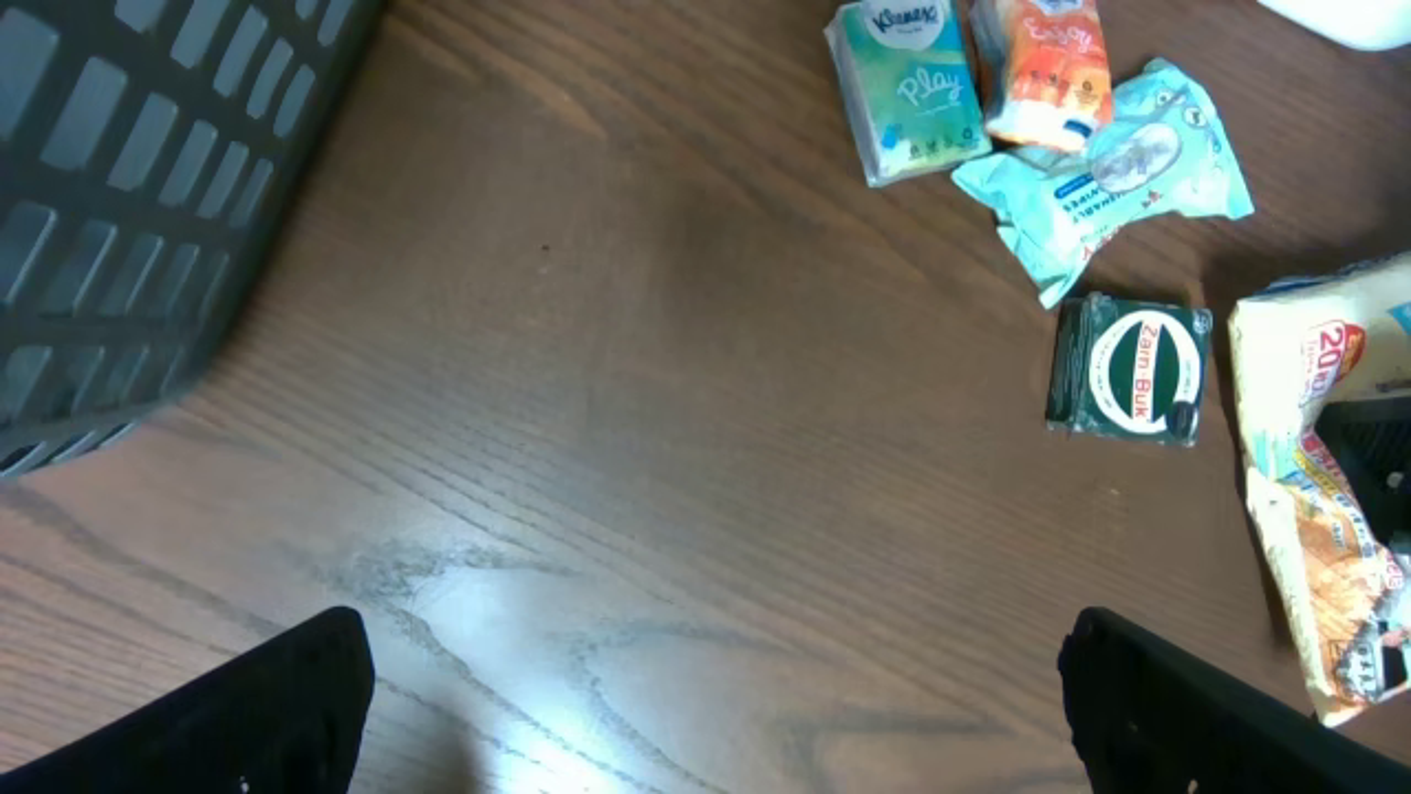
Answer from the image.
Query: Would the centre of the photo get closer to the dark green packet seen at [1134, 345] if the dark green packet seen at [1134, 345] were nudged slightly leftward?
Result: yes
Query: If the left and right halves of the photo were swapped, would the snack bag seen at [1041, 45] end up in the left half?
Result: yes
Query: To put the dark green packet seen at [1134, 345] at the image centre by turning the camera, should the camera turn right or left?
Result: right
